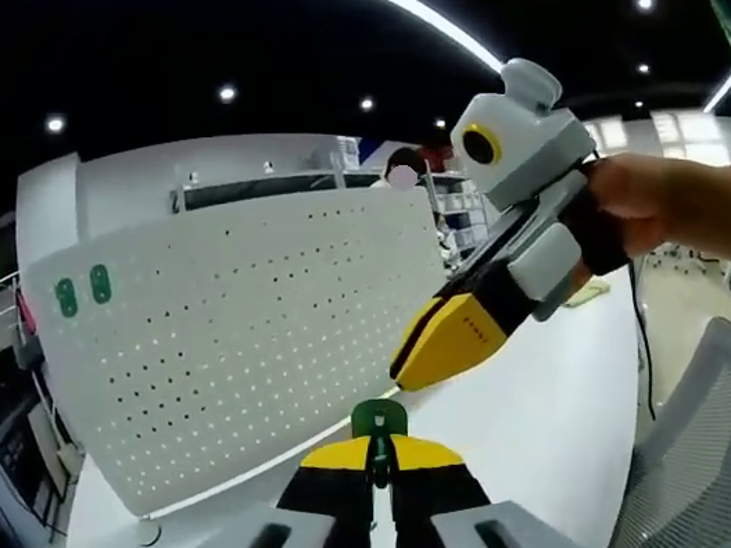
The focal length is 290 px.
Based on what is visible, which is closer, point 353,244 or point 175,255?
point 175,255

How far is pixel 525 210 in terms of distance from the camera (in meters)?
0.152

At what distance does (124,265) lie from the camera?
26.0cm

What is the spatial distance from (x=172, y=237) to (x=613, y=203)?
417mm

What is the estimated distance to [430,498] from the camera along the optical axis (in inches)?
2.19

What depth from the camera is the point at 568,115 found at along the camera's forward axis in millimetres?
117

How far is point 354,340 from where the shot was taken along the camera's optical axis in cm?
46.2

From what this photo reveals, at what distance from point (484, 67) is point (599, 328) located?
3739mm

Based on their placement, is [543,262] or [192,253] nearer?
[543,262]

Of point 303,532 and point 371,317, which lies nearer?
point 303,532

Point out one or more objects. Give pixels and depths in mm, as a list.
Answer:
- green hook (377, 422): 115 mm
- white pegboard (243, 335): 352 mm

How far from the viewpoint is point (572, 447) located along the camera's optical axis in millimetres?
236

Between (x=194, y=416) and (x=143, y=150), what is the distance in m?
2.973

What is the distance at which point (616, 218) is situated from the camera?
0.130 m

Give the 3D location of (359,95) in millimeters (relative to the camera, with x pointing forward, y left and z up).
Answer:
(3073, 83, 2169)

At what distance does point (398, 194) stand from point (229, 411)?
0.467 m

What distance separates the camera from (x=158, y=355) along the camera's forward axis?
0.278 meters

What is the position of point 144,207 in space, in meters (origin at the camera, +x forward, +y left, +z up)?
(2.084, 2.018, 0.658)
